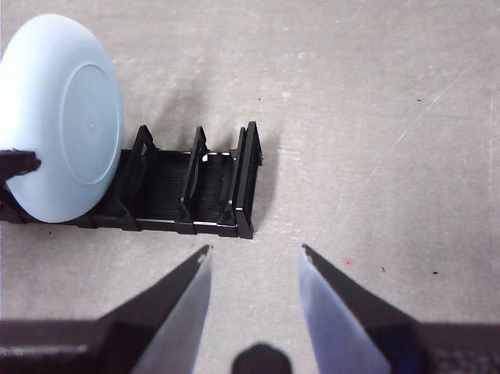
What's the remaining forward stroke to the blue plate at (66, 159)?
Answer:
~200 millimeters
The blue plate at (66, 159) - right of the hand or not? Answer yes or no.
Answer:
No
